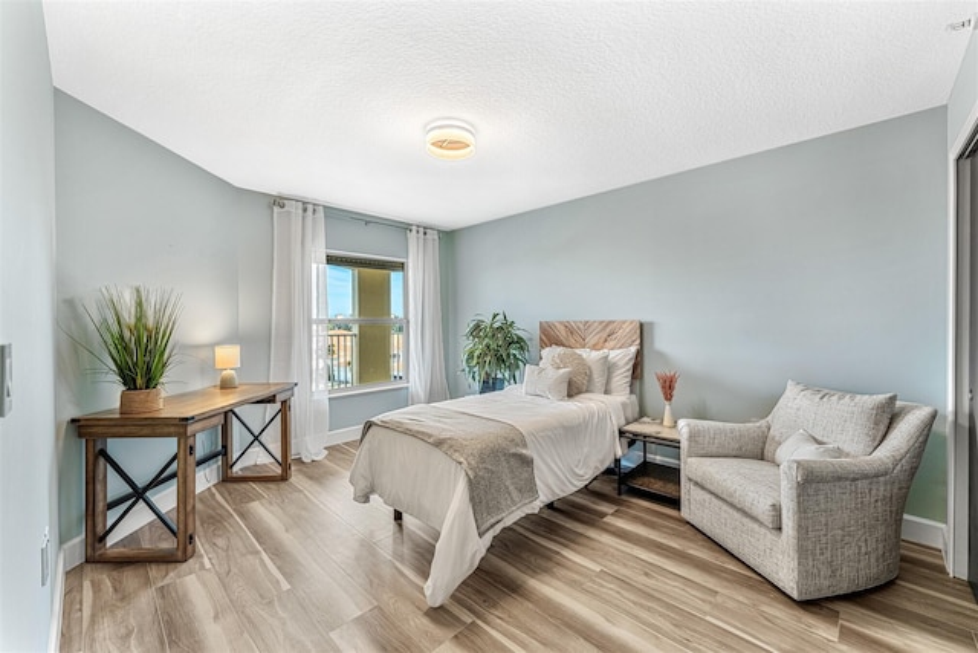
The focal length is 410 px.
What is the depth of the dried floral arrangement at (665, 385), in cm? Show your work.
Opposite edges: (667, 371), (667, 402)
Actual size ≈ 24.2 cm
Size in pixels = 402 - 371 = 31 px
Distance from the camera = focal length × actual size / size in pixels = 410 × 24.2 / 31 = 320.1 cm
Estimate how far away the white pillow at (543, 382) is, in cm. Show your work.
Opposite edges: (523, 380), (568, 385)
Actual size ≈ 37.2 cm
Size in pixels = √((568 - 523)² + (385 - 380)²) = 45 px
Distance from the camera = focal length × actual size / size in pixels = 410 × 37.2 / 45 = 338.9 cm
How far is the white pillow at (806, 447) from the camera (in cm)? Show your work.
Opposite edges: (774, 460), (845, 452)
Actual size ≈ 39.0 cm
Size in pixels = √((845 - 774)² + (460 - 452)²) = 71 px
Distance from the camera = focal length × actual size / size in pixels = 410 × 39.0 / 71 = 225.2 cm
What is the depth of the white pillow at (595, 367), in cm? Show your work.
Opposite edges: (592, 349), (592, 393)
Actual size ≈ 37.9 cm
Size in pixels = 393 - 349 = 44 px
Distance from the camera = focal length × actual size / size in pixels = 410 × 37.9 / 44 = 353.2 cm
